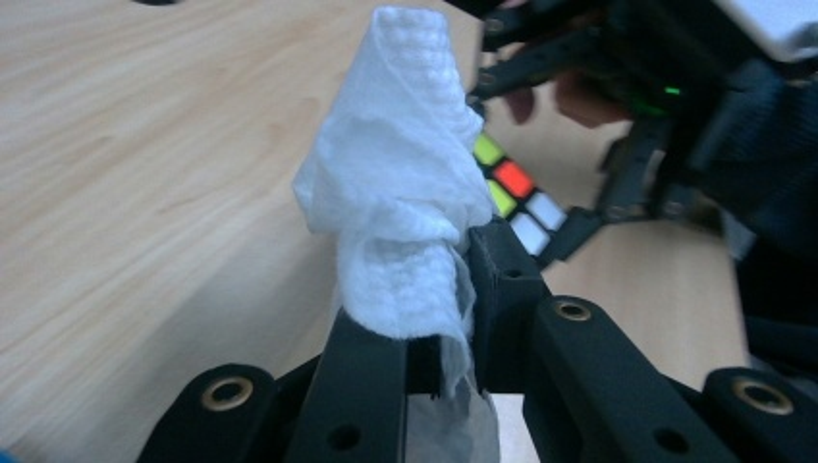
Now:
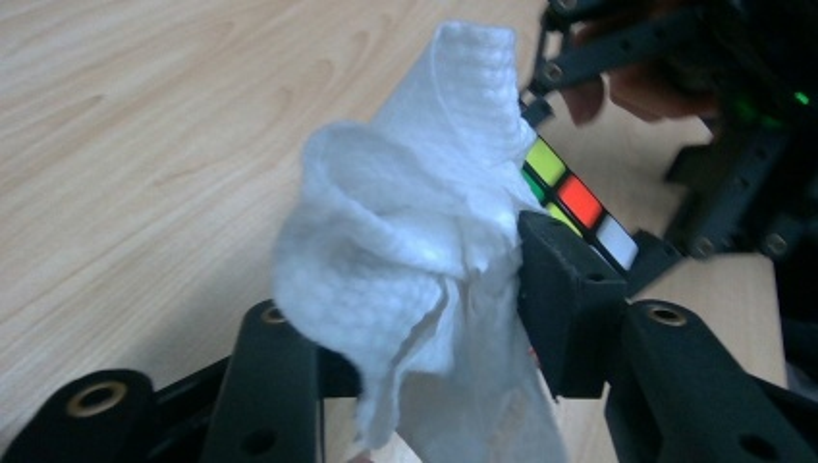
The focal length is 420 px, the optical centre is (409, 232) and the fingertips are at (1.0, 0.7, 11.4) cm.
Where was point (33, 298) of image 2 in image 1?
[53, 315]
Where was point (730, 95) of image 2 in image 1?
[627, 94]
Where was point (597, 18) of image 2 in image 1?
[523, 40]
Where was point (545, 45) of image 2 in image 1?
[482, 61]
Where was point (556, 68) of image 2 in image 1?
[491, 77]
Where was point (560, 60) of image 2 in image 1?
[494, 70]
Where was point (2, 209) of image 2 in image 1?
[24, 238]
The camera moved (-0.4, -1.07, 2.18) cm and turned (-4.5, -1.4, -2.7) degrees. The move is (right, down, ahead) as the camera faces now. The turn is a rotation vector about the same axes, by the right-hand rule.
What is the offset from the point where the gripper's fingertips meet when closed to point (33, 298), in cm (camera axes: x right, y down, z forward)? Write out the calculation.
In image 1: (53, 315)
Lens distortion: small
Corrected for the turn = (53, 315) rotated by (4.5, 1.4, 2.7) degrees = (71, 264)
Disparity in x = 71 − 33 = 38 px
Pixels from centre = 71 − 409 = -338 px
Depth = (focal length × move right − pixels from centre × move ahead) / disparity = (420 × (-0.4) − (-338) × 2.18) / 38 = (-168 − (-736.84)) / 38 = 568.84 / 38 = 15.0 cm
Right of the camera ≈ -13.6 cm
Down from the camera ≈ 2.4 cm
Offset = (right, down, depth) − fingertips = (-13.6, 2.4, 15.0) − (1.0, 0.7, 11.4) = (-14.6, 1.7, 3.6) cm
If I closed now, would that point be between the fingertips? no
